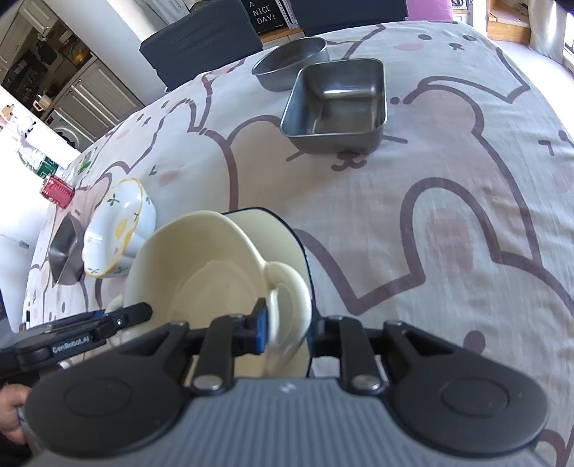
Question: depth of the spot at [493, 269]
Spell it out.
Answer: seventeen centimetres

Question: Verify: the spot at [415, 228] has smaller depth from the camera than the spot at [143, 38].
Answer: yes

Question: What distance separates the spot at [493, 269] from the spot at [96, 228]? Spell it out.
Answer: fifty centimetres

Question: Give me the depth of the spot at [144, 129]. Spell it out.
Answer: forty-seven centimetres

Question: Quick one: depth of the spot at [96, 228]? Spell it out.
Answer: thirty-four centimetres

